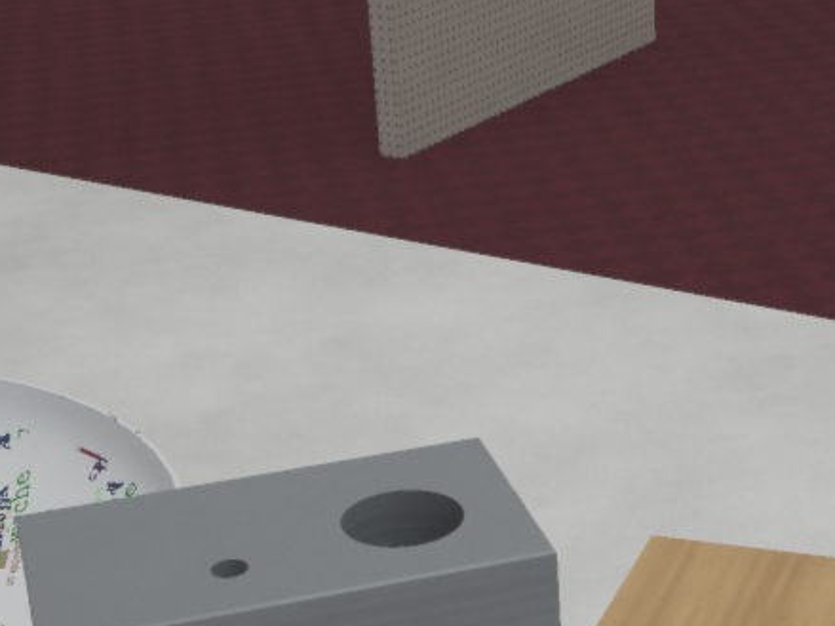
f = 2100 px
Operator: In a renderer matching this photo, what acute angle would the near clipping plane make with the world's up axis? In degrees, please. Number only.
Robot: 22
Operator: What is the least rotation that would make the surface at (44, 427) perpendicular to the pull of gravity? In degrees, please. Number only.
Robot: 69
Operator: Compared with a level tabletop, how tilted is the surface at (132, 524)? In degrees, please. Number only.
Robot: 0
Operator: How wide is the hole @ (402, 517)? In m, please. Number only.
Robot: 0.02
